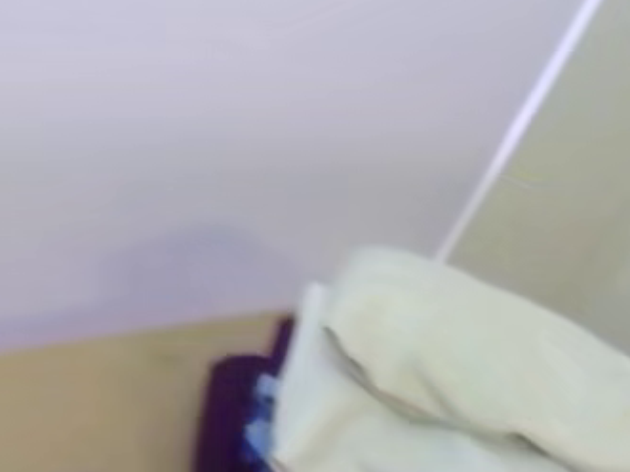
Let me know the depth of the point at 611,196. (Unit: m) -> 1.381 metres
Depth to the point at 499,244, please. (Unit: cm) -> 120.4 centimetres
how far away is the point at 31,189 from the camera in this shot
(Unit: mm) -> 560 millimetres
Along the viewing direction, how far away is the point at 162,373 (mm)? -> 550 millimetres
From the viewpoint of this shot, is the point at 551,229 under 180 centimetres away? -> yes
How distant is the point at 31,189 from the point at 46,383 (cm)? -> 18.3 centimetres
